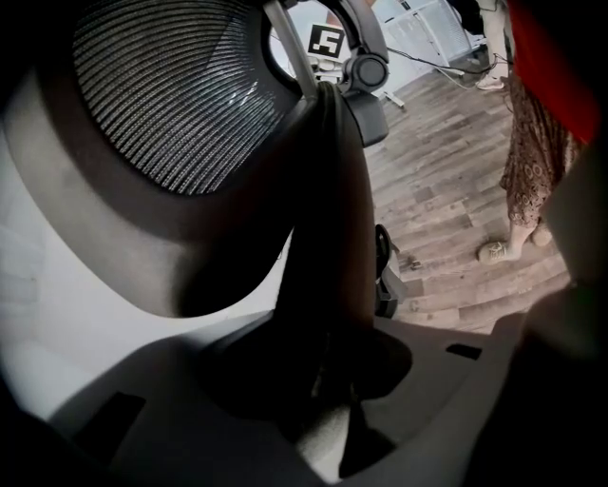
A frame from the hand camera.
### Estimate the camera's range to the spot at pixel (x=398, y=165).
It's about 104.5 cm away.

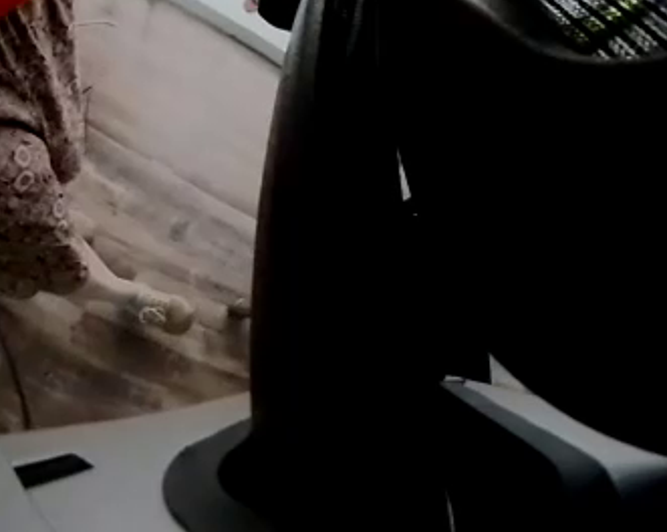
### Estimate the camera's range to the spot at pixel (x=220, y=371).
It's about 92.7 cm away.

